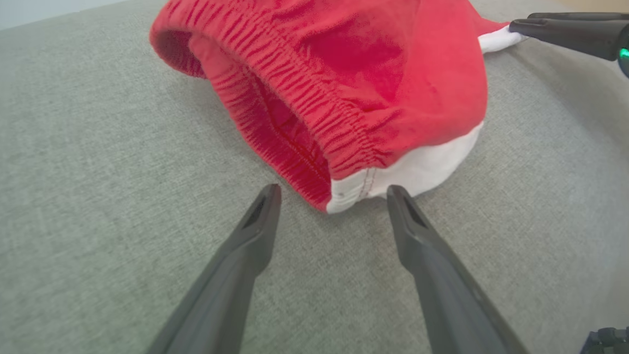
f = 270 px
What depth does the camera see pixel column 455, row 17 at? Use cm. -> 14.5 cm.
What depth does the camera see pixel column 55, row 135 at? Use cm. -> 13.1 cm.
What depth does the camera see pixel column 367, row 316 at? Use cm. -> 10.2 cm.
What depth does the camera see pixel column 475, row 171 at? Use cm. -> 14.6 cm.
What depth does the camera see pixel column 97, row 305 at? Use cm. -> 9.3 cm.
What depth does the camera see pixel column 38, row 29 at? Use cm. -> 20.6 cm.
